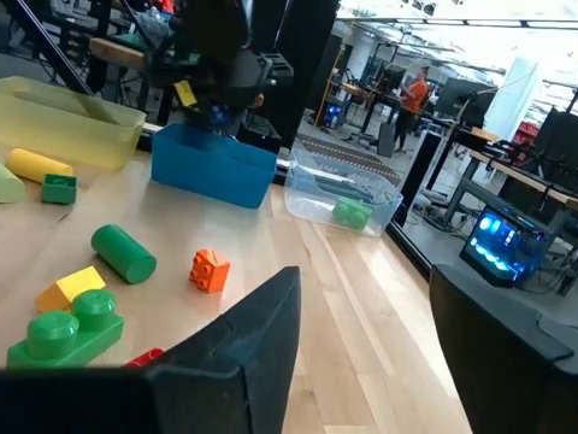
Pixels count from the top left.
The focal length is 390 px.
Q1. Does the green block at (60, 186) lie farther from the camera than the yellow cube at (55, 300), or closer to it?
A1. Farther

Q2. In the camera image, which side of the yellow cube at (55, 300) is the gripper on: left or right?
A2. Right

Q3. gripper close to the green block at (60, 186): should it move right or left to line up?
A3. Left

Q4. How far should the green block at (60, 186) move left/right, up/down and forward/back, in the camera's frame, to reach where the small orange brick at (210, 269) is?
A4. Right by 17.7 centimeters, then down by 8.4 centimeters, then back by 4.7 centimeters

